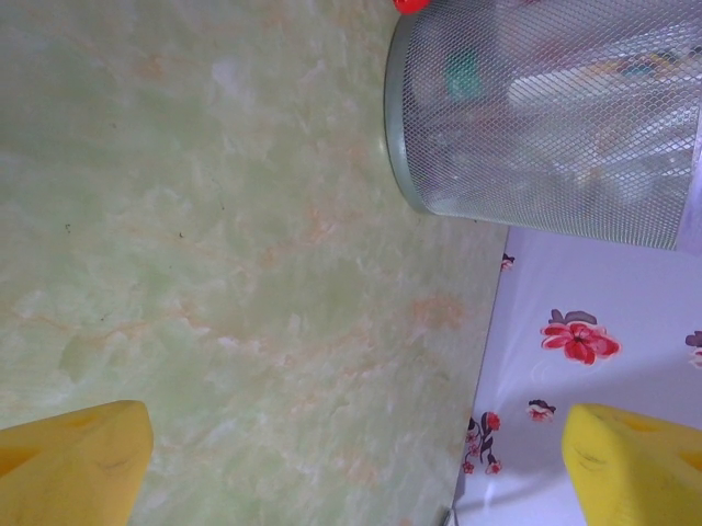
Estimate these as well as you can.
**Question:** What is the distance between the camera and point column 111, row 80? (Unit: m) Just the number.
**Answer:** 0.182

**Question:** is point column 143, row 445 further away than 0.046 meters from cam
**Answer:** Yes

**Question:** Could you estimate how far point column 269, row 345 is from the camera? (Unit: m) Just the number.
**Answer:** 0.285

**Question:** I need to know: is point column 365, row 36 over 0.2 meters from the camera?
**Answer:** Yes

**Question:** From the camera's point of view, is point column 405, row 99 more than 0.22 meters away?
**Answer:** Yes

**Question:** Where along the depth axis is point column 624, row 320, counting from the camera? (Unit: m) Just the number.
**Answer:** 0.700

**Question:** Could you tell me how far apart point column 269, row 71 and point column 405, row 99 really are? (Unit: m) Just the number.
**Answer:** 0.141

